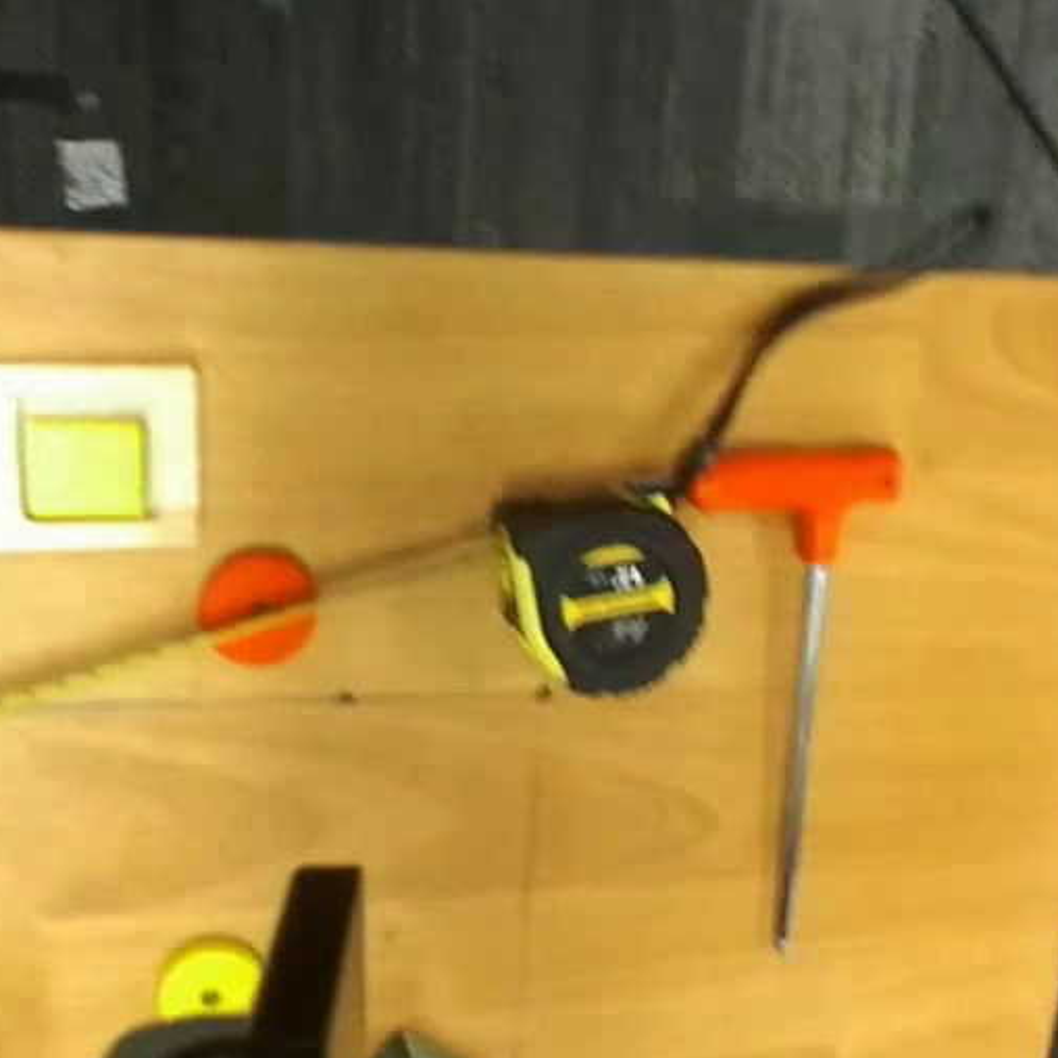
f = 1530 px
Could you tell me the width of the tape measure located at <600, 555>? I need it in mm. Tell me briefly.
Somewhere near 65 mm.
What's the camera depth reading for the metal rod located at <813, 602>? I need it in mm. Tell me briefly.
It's about 524 mm away.
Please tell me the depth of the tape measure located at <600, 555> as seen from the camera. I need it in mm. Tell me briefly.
Maybe 471 mm.
